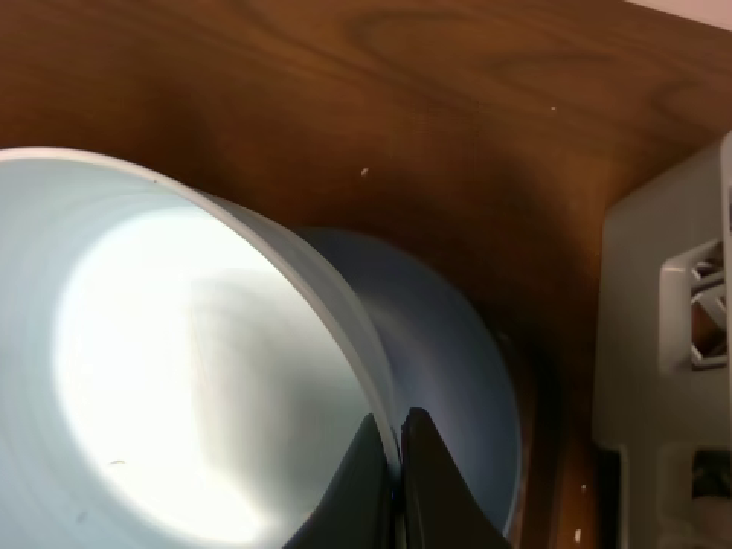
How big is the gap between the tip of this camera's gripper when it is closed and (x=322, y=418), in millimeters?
35

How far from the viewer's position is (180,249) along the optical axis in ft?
0.410

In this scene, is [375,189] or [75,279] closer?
[75,279]

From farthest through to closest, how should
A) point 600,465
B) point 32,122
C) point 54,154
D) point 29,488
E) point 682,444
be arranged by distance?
point 32,122 > point 600,465 > point 682,444 > point 29,488 > point 54,154

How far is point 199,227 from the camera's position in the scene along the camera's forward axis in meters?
0.121

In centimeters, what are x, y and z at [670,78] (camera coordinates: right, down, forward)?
(24.6, -15.9, 38.9)

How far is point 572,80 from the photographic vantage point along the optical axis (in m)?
0.377

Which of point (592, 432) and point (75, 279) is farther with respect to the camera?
point (592, 432)

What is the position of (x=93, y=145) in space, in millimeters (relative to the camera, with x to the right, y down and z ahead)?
(-172, -82, 317)

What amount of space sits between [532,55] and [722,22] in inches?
7.08

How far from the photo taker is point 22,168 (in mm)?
95

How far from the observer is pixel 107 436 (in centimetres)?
13.7

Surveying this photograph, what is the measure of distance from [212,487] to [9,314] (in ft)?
0.222

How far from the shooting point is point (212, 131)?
0.329m

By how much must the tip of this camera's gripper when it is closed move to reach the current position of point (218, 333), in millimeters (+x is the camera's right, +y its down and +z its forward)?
(-41, -19, 36)

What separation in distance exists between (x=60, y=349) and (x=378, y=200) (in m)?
0.224

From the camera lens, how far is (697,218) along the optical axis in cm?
25.0

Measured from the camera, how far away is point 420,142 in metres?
0.344

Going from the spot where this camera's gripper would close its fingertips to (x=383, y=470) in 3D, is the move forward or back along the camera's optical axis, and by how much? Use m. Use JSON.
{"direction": "back", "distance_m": 0.024}

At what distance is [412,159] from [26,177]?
0.875ft

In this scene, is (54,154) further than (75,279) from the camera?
No

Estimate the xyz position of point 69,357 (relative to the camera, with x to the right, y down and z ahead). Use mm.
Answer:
(-79, 22, 133)

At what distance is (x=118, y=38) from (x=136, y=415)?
1.010ft

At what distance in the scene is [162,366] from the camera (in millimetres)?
134

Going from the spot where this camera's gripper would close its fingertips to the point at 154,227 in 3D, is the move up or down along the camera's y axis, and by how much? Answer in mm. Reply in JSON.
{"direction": "up", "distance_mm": 46}

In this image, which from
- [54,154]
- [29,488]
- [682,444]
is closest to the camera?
[54,154]

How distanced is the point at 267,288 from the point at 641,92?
382 mm
